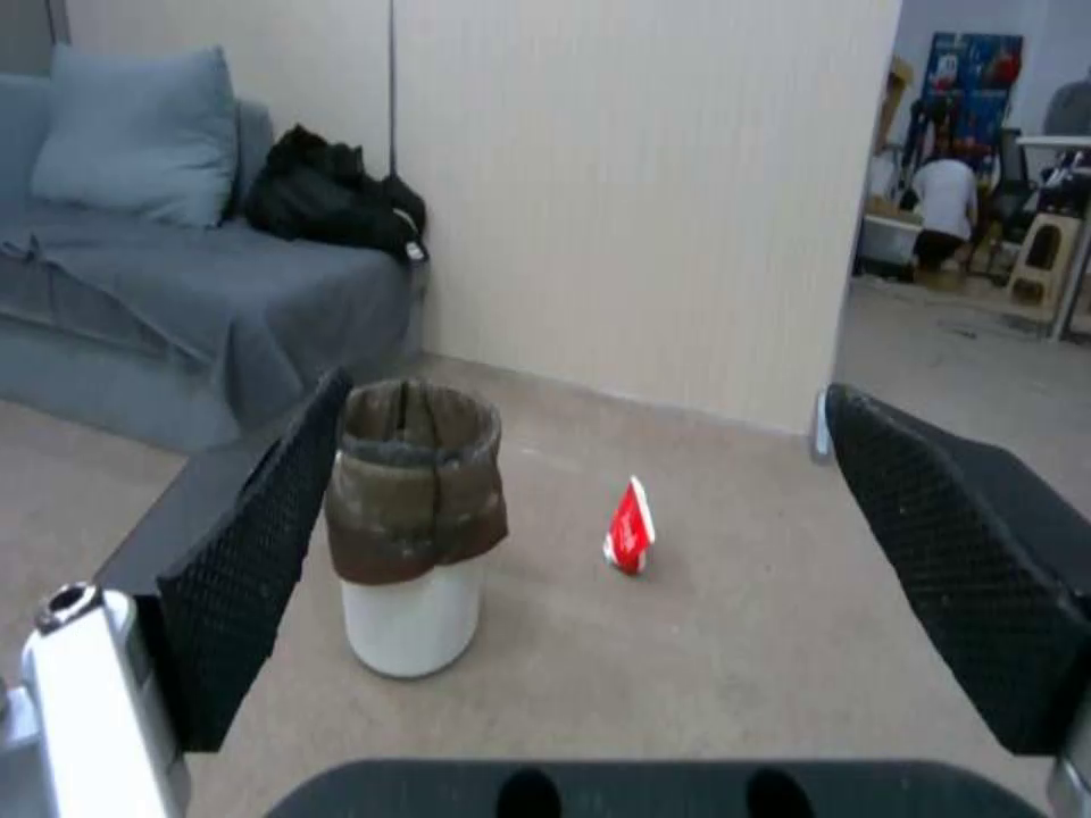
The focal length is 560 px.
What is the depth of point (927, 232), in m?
4.259
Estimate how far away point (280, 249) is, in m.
1.397
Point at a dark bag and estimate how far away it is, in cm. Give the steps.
Location: (313, 191)
Edge pixels: (262, 171), (422, 228)
Apparent span = √((422 − 262)² + (228 − 171)²) = 170 px
Actual span ≈ 48.3 cm
Depth = focal length × actual span / apparent span = 560 × 48.3 / 170 = 159.1 cm
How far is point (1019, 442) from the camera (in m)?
1.676
